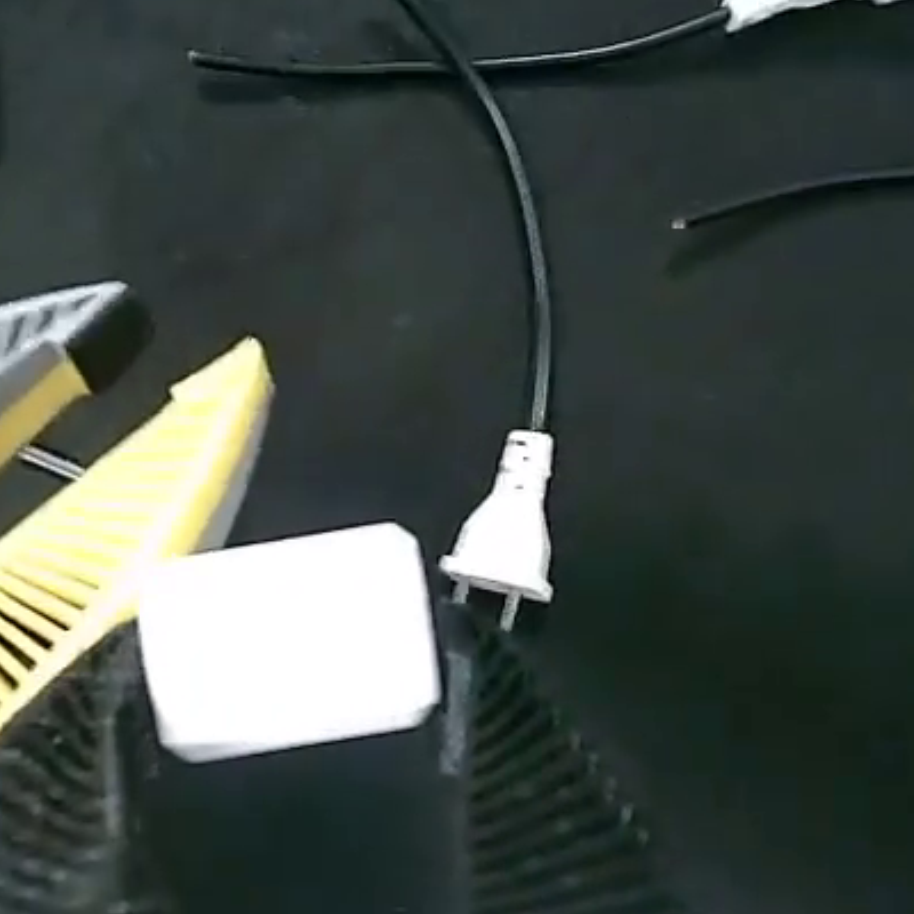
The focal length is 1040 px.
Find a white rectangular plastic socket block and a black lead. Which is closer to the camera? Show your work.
White rectangular plastic socket block: at (291, 624), depth: about 12.3 cm
Black lead: at (508, 522), depth: about 23.9 cm
Depths: 12.3 < 23.9
Closer to the camera: white rectangular plastic socket block
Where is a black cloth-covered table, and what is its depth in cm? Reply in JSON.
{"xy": [862, 659], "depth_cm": 24.6}
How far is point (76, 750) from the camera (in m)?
0.10
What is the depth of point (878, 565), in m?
0.25
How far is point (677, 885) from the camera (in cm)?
8.7
